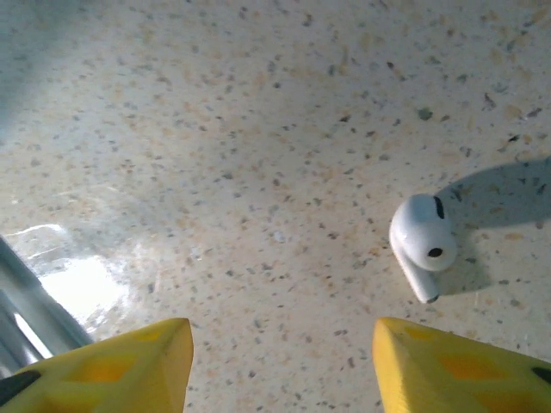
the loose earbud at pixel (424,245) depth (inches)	3
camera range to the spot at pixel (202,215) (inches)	5
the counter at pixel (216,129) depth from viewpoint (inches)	5
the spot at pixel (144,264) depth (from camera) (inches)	6
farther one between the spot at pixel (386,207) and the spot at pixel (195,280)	spot at pixel (195,280)
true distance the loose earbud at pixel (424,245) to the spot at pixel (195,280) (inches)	4
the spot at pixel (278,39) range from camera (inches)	4
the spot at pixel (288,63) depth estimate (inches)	4
